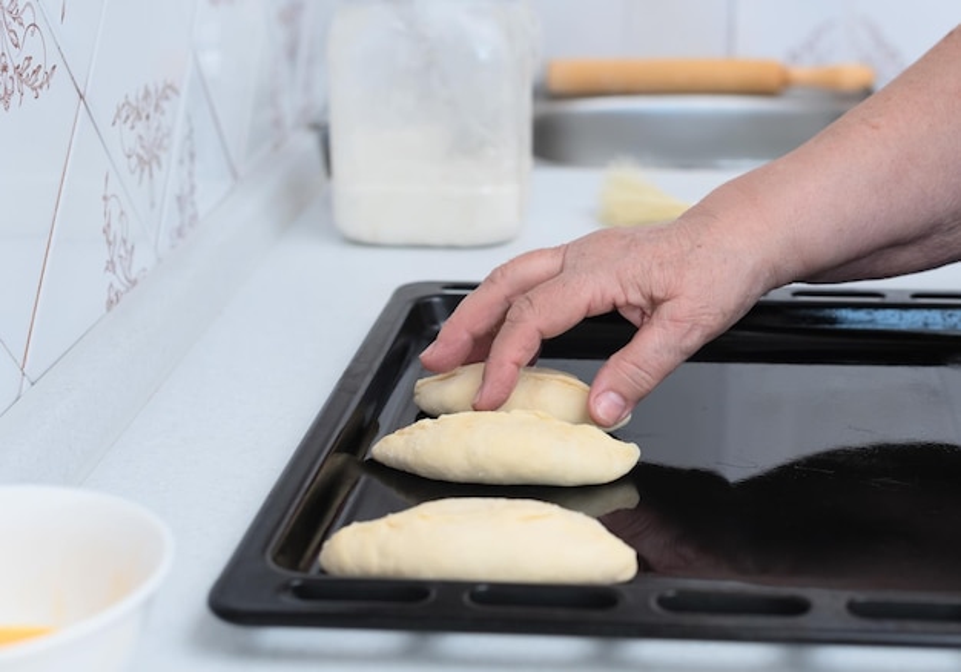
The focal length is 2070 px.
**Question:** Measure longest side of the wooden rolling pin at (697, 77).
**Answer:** 0.37 metres.

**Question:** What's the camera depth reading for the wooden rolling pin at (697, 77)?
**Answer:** 2.35 metres.

